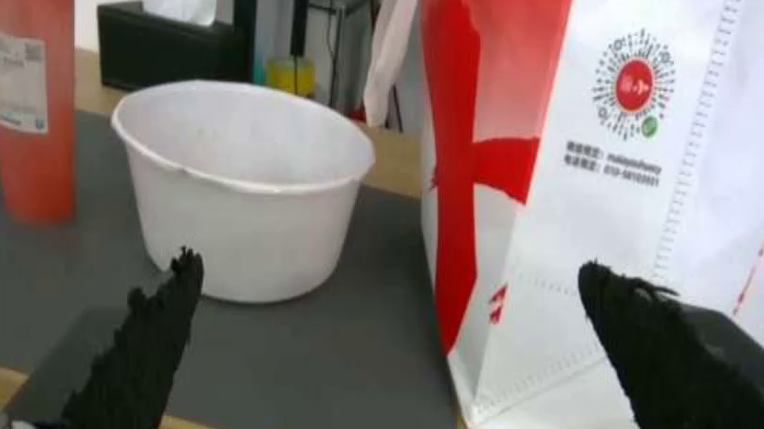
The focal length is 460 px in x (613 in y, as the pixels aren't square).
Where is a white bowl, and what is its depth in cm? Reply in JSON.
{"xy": [243, 186], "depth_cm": 33.1}
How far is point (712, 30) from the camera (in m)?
0.258
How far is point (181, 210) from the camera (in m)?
0.353
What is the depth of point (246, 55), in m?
0.841
